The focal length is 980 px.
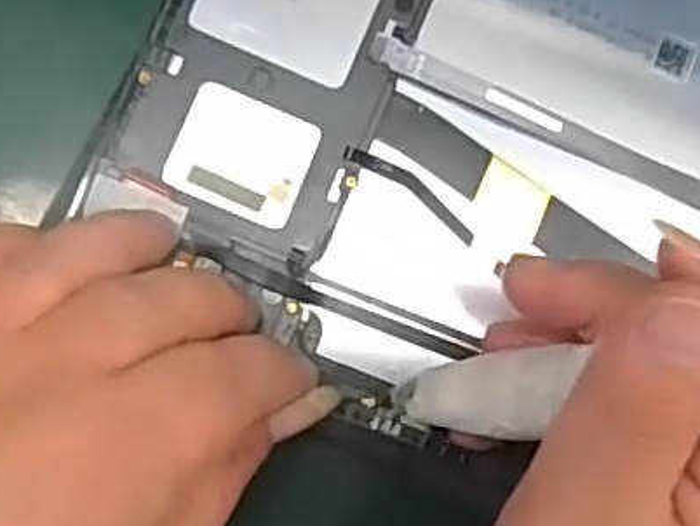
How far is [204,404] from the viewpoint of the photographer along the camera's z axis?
19.9 cm

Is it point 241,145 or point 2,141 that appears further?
point 2,141

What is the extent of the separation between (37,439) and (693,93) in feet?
0.590

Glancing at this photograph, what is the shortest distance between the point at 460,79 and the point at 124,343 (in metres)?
0.108

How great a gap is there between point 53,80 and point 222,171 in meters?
0.074

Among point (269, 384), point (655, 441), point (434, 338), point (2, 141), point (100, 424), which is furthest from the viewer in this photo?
point (2, 141)

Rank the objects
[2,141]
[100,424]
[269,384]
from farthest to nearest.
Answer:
1. [2,141]
2. [269,384]
3. [100,424]

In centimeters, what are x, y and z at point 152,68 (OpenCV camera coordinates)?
(-4.8, -4.7, 25.0)

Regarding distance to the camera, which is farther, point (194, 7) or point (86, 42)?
point (86, 42)

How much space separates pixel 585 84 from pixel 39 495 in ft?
0.534

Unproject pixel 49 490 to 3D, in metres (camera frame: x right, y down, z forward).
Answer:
(-0.054, 0.042, 0.181)

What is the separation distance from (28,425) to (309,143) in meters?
0.101

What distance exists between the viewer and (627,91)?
0.826ft

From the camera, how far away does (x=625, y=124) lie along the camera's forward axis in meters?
0.250

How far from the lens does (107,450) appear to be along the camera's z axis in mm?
186

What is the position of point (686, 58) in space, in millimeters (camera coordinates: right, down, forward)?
(88, -53, 252)

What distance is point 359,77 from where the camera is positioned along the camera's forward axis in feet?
0.824

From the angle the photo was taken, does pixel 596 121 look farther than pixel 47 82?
No

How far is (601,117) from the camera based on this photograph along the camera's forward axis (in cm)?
25.0

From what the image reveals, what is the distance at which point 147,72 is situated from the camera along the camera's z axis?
9.85 inches

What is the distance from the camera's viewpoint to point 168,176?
247 mm

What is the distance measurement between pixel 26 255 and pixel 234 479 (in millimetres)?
66

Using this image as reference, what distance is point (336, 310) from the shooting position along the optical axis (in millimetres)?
247
